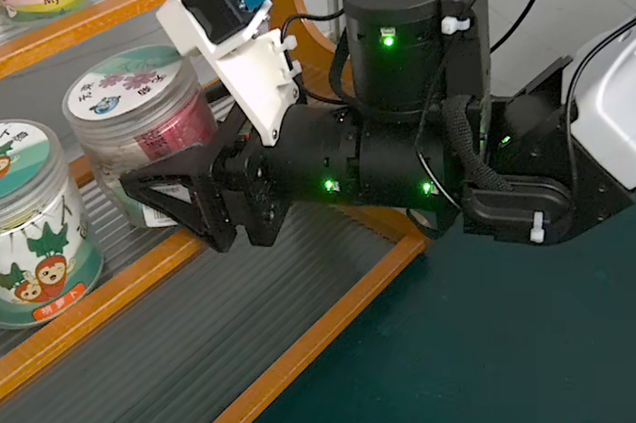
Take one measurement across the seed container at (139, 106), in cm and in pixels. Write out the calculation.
Physical span ≈ 7.6 cm
Edge pixels: (90, 165), (209, 109)
Apparent span = √((209 - 90)² + (165 - 109)²) = 132 px
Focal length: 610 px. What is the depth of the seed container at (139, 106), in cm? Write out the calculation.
Depth = focal length × physical span / apparent span = 610 × 7.6 / 132 = 35.1 cm
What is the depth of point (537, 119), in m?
0.29
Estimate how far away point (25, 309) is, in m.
0.35
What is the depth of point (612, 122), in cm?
26.9
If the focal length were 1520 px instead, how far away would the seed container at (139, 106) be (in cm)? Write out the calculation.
Depth = focal length × physical span / apparent span = 1520 × 7.6 / 132 = 87.5 cm
